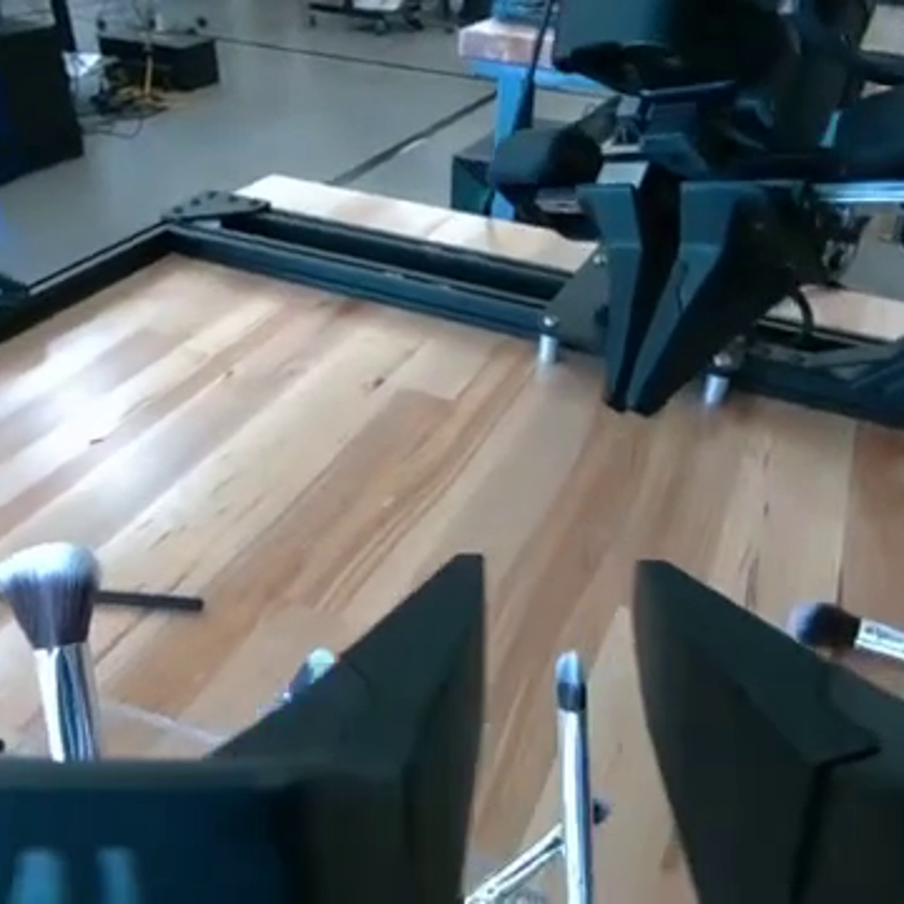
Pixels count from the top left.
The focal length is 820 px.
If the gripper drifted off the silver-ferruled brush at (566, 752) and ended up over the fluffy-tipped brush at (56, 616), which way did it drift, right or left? Left
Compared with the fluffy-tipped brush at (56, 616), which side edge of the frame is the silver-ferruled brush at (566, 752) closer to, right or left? Right
